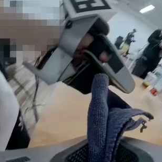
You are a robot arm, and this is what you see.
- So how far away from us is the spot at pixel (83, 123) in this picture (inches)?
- Roughly 9.3 in.
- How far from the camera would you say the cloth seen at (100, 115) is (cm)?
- I'd say 7.2 cm.
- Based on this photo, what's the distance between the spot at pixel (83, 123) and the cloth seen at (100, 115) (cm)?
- My estimate is 19.2 cm.
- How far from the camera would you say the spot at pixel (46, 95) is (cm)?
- 136.4 cm.
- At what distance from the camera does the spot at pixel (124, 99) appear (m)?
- That's 0.364 m.
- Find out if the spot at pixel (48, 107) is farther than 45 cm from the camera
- No.
